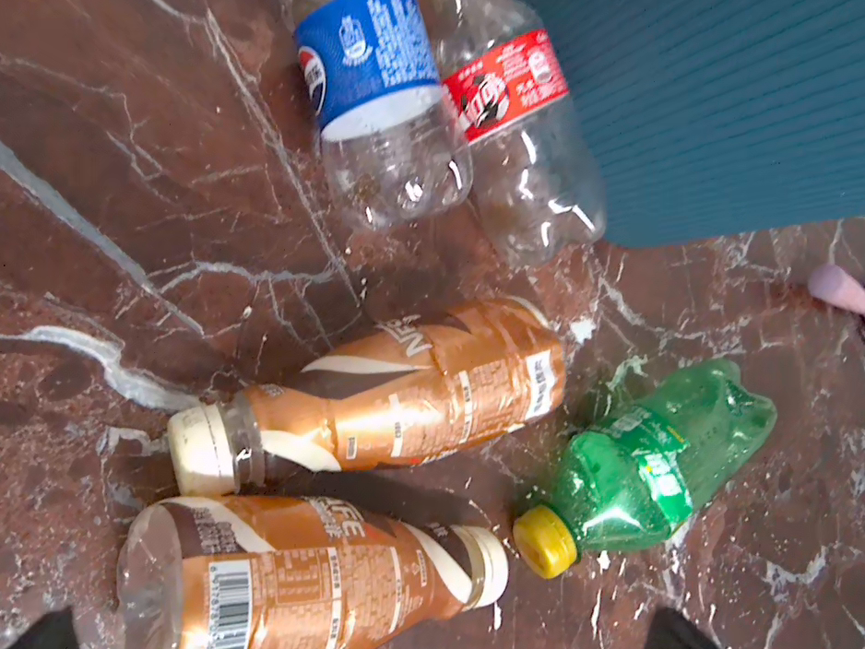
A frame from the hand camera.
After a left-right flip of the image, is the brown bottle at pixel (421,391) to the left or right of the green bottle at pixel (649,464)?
right

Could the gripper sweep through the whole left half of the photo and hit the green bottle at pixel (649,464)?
no

